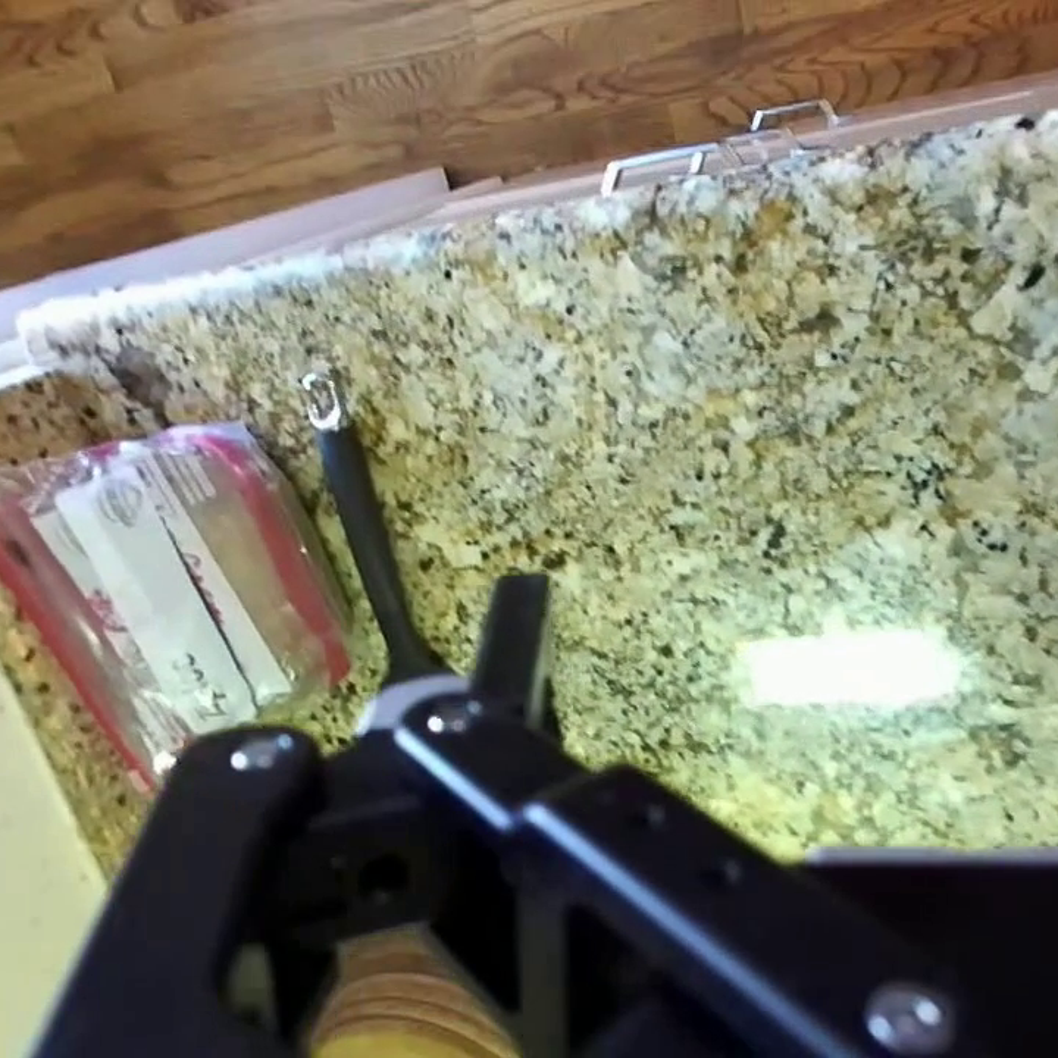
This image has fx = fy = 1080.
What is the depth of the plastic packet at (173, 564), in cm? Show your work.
Physical size ≈ 15.8 cm
Opposite edges: (42, 637), (293, 498)
Size in the image = √((293 - 42)² + (637 - 498)²) = 287 px
Distance = focal length × physical size / size in the image = 1080 × 15.8 / 287 = 59.5 cm
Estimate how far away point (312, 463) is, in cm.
62.2
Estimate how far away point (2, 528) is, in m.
0.576
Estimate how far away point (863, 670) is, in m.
0.591
